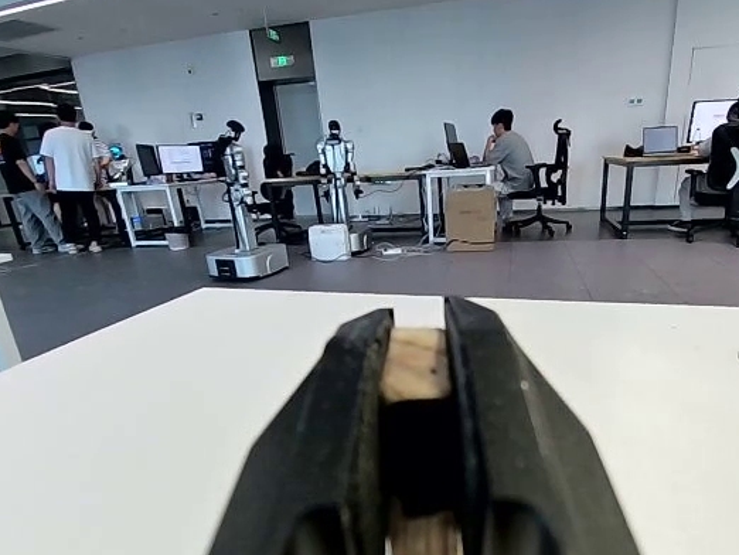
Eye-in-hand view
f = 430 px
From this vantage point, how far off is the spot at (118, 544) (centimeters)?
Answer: 22.5 cm
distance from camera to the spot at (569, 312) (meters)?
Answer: 0.445 m
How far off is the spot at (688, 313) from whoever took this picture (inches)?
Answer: 16.1 in
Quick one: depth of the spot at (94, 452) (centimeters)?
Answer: 30.5 cm
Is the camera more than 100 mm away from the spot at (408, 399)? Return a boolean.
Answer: false
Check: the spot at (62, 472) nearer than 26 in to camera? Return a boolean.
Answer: true
